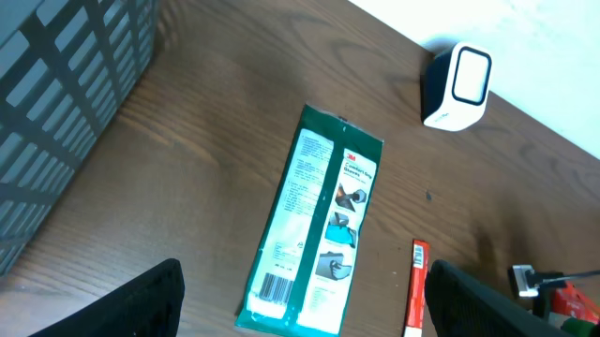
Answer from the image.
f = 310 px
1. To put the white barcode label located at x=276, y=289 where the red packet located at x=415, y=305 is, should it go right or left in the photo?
Right
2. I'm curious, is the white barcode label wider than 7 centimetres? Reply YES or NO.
NO
